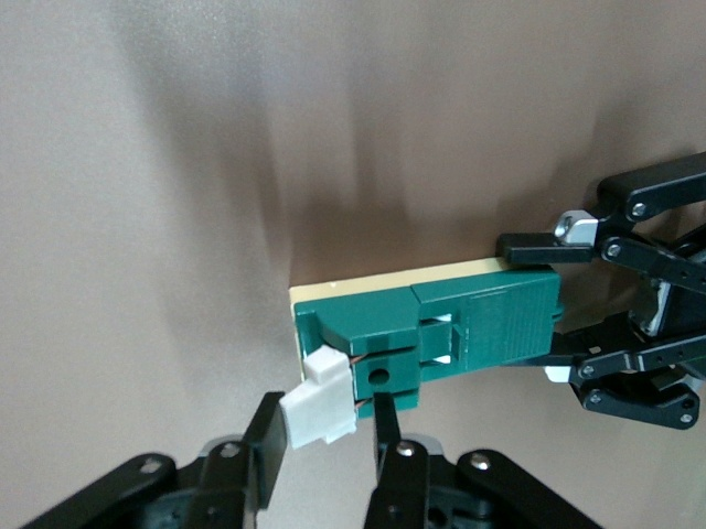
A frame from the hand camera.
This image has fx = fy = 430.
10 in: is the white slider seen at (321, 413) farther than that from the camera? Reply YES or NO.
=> NO
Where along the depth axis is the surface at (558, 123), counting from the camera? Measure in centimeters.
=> 18.9 cm
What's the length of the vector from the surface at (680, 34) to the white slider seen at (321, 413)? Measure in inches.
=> 8.6 in
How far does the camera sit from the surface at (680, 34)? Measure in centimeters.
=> 18.4 cm
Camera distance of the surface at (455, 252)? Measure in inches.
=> 8.1 in
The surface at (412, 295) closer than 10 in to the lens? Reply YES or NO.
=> YES
